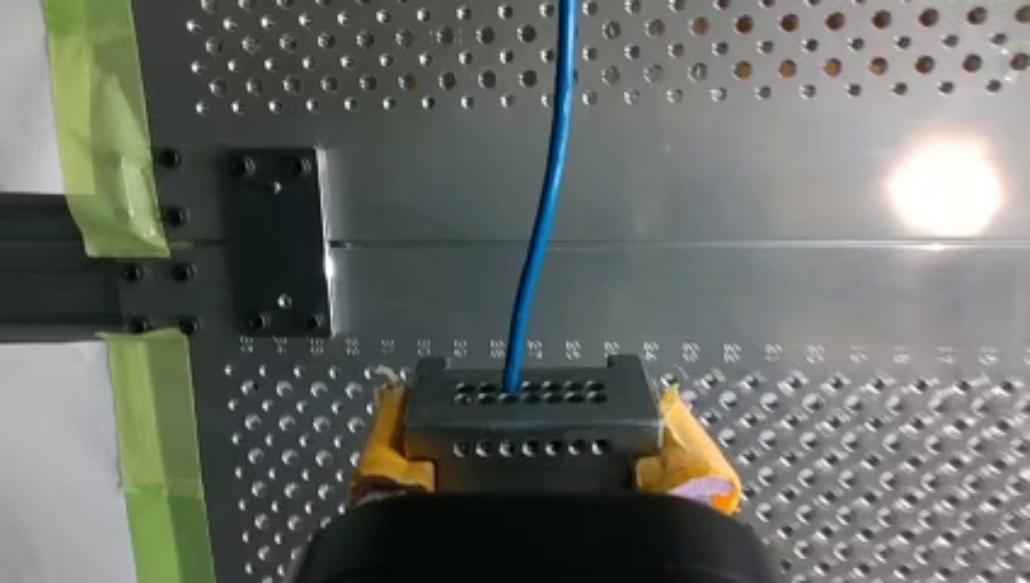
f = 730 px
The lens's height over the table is 36.9 cm.
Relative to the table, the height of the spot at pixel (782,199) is 0.0 cm.
